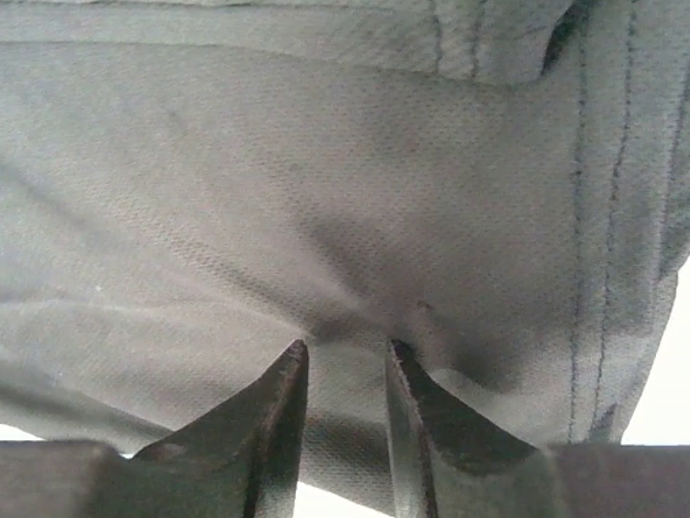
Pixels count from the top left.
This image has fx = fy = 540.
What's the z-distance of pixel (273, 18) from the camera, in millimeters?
96
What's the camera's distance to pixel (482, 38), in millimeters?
87
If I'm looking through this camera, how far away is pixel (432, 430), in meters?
0.084
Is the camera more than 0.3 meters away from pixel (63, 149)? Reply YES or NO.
NO
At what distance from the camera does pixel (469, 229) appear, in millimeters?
108
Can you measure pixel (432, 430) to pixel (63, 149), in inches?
4.2
